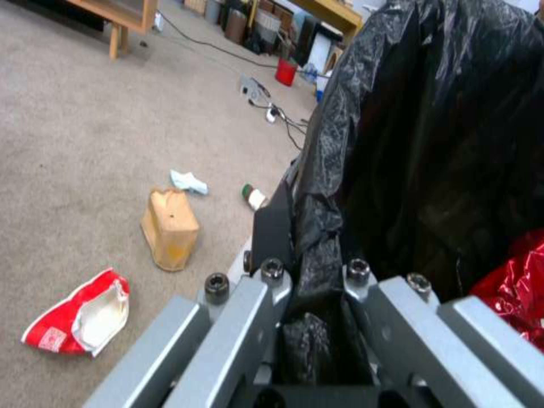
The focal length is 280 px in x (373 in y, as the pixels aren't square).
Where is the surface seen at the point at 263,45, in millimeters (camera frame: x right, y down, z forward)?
(-113, -1509, 3519)

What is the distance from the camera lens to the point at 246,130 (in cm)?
149.3

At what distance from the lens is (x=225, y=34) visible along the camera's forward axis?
341.4 cm

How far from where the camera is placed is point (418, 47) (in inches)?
6.07

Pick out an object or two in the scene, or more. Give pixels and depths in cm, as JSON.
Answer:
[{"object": "crushed red-and-white cup", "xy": [79, 315], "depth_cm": 44.6}, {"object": "brown paper bag", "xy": [170, 228], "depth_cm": 64.0}]

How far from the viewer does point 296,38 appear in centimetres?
416.7

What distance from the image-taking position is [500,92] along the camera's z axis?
0.168 metres

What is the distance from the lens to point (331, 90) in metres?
0.133

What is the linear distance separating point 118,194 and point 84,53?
924mm

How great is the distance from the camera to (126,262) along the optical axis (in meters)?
0.625

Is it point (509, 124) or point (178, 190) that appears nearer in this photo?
point (509, 124)

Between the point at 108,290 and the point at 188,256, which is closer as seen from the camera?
the point at 108,290

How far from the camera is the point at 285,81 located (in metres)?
2.743

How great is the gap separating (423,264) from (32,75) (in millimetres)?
1340

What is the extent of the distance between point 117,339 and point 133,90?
3.361 ft

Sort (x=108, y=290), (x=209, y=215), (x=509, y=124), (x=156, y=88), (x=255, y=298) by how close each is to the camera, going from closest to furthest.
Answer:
(x=255, y=298), (x=509, y=124), (x=108, y=290), (x=209, y=215), (x=156, y=88)

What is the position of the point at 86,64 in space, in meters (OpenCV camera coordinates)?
(-0.854, -0.474, 1.253)

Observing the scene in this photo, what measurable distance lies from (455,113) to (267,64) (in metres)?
3.236
